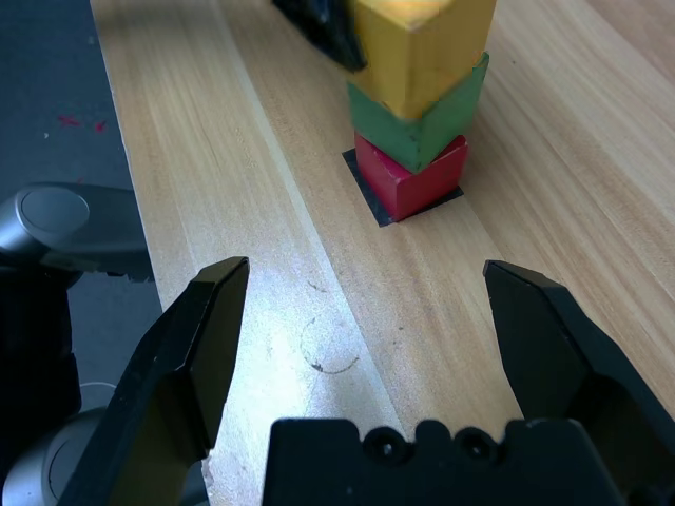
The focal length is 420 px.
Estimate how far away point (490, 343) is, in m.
0.19
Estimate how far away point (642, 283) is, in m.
0.19
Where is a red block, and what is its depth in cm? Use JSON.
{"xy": [404, 192], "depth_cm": 19.8}
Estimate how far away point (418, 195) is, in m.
0.21
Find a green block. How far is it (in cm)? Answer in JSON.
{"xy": [413, 141], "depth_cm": 16.6}
